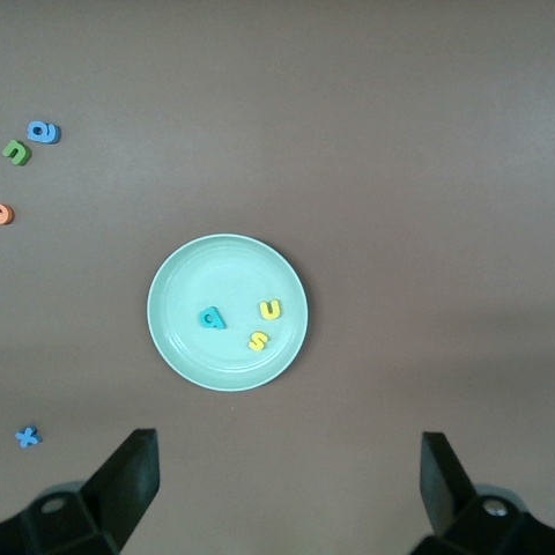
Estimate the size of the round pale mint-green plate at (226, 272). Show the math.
Actual span ≈ 19.9 cm
Edge pixels: (147, 312), (308, 312)
Span in pixels = 308 - 147 = 161 px
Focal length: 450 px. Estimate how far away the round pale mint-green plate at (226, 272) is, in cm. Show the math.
Distance from the camera = focal length × actual span / span in pixels = 450 × 19.9 / 161 = 55.6 cm
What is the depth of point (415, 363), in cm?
58.3
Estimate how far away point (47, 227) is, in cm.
56.1
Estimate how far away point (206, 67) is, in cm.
53.2
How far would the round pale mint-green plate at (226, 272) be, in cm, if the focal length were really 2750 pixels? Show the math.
Distance from the camera = focal length × actual span / span in pixels = 2750 × 19.9 / 161 = 339.9 cm
